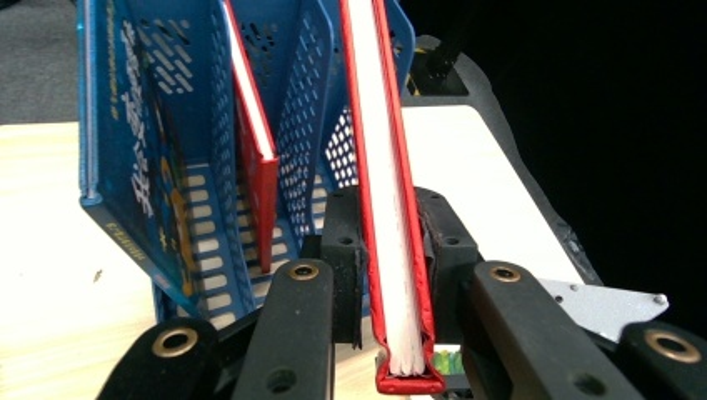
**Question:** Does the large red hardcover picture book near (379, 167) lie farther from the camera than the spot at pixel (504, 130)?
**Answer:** Nope

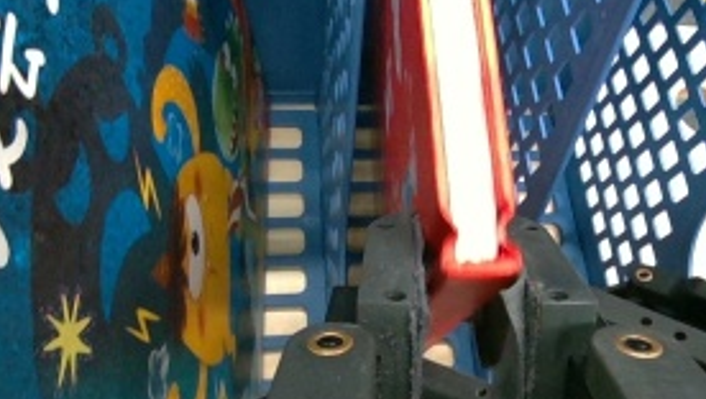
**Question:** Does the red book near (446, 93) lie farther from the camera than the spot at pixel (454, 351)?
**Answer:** Nope

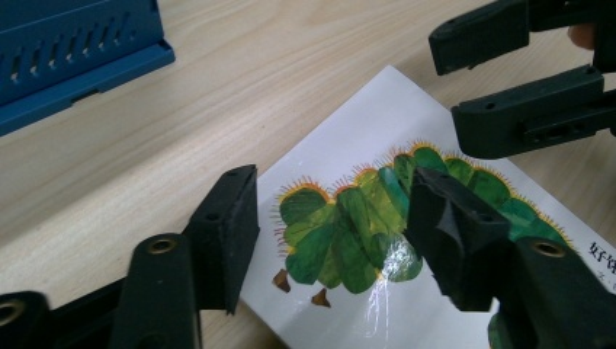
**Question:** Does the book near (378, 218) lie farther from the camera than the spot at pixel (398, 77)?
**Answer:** Nope

